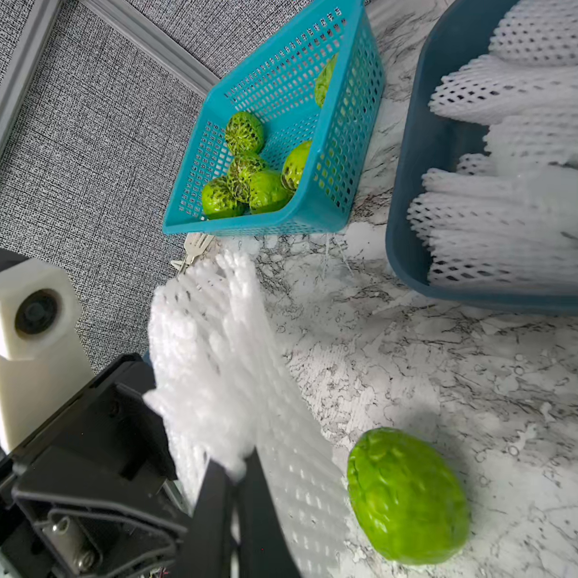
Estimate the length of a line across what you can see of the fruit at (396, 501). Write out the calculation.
Physical size: about 6.6 cm
Edges: (360, 524), (449, 469)
Apparent size = sqrt((449 - 360)^2 + (524 - 469)^2) = 105 px
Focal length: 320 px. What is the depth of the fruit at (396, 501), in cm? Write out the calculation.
Depth = focal length * physical size / apparent size = 320 * 6.6 / 105 = 20.1 cm
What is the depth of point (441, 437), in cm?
24.4
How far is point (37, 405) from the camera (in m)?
0.140
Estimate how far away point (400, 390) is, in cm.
27.8
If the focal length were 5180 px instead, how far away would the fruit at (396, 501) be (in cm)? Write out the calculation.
Depth = focal length * physical size / apparent size = 5180 * 6.6 / 105 = 325.6 cm
